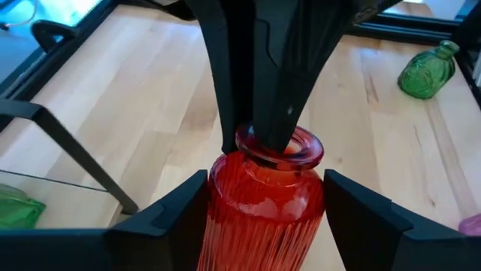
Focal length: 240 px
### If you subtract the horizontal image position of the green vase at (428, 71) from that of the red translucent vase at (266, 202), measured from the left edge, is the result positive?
no

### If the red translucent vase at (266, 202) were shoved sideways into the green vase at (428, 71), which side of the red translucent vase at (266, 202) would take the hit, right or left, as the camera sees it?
right

